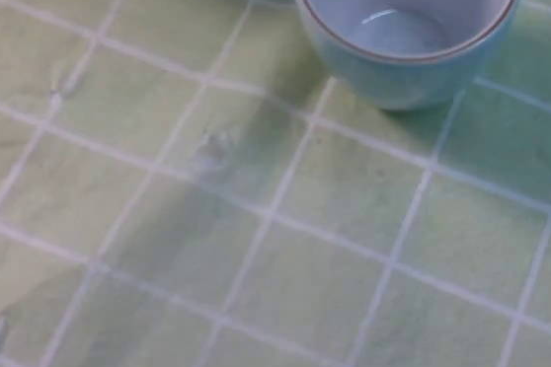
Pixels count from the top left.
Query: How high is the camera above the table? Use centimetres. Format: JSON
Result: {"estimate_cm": 31.9}
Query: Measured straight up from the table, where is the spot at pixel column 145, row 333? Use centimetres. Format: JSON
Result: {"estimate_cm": 0.0}
